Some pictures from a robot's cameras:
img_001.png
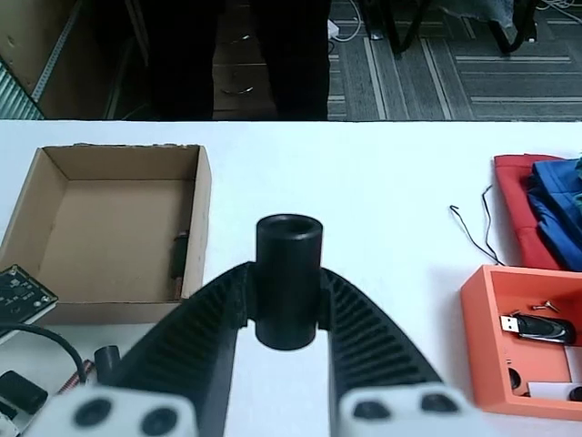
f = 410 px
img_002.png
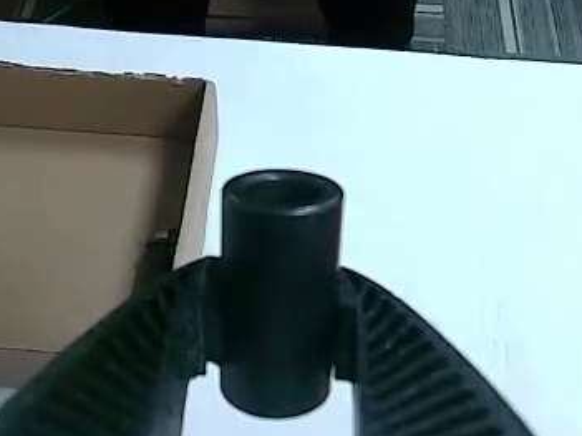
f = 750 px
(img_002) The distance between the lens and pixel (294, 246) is 0.131 m.
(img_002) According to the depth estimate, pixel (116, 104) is 0.397 m from the camera.
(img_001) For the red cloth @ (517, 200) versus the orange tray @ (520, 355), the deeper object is the red cloth.
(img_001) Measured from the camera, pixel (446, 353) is 0.332 m away.
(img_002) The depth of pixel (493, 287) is 0.377 m.
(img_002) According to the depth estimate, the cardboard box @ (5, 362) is 0.319 m from the camera.
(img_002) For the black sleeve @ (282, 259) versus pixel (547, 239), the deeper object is pixel (547, 239).
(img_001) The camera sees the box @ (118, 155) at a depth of 0.380 m.
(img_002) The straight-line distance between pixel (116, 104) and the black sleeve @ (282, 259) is 0.289 m.
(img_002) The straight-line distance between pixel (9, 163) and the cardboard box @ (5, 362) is 0.133 m.
